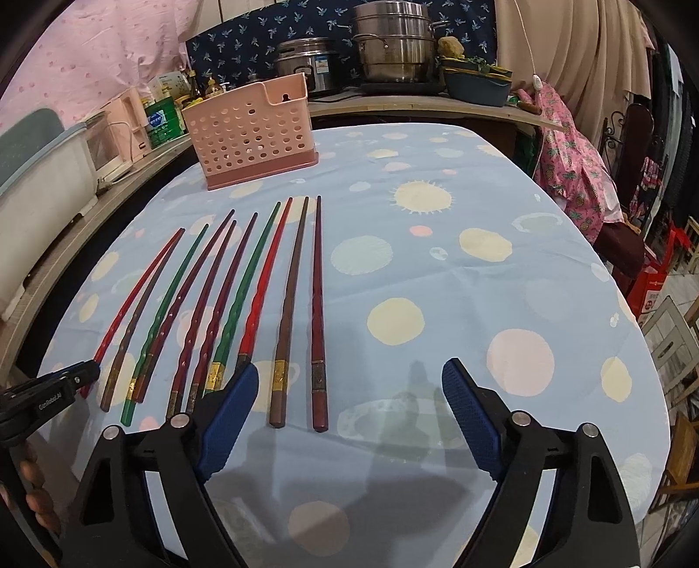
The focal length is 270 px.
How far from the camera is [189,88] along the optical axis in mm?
853

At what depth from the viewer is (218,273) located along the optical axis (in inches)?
8.77

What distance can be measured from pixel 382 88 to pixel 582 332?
2.894 feet

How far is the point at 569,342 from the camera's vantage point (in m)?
0.134

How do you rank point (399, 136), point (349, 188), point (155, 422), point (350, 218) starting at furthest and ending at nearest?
point (399, 136), point (349, 188), point (350, 218), point (155, 422)

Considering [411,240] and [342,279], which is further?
[411,240]

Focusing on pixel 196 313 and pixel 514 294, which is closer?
pixel 514 294

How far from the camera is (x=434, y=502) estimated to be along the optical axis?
0.094m

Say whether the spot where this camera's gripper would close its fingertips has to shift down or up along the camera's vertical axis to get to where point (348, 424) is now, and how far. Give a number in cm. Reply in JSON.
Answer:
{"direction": "down", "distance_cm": 3.1}

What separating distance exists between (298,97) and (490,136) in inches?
25.87

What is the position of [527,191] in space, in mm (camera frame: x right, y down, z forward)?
(215, -125, 263)

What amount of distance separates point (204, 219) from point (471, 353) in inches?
12.83

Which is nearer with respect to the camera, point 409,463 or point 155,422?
point 409,463

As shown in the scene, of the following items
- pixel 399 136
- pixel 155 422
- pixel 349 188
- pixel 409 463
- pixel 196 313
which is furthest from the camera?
pixel 399 136

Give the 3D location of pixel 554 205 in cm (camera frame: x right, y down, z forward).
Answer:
(24.0, -10.5, 24.1)

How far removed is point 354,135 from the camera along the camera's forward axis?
454 millimetres

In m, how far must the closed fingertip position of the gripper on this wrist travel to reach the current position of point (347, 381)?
0.020

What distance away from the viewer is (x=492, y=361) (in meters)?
0.139

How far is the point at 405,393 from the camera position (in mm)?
135

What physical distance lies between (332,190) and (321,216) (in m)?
0.056

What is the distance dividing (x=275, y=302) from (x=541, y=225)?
257 mm

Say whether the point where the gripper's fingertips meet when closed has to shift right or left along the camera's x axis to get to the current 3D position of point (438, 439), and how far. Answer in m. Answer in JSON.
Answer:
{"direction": "right", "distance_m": 0.042}

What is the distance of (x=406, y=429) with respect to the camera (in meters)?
0.122

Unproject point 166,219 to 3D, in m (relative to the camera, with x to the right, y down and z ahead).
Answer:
(-0.282, -0.114, 0.331)

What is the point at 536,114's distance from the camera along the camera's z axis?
0.598 meters

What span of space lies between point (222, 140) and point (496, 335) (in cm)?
41.0

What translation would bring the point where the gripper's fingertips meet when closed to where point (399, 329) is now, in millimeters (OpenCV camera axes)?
(28, -15, 33)
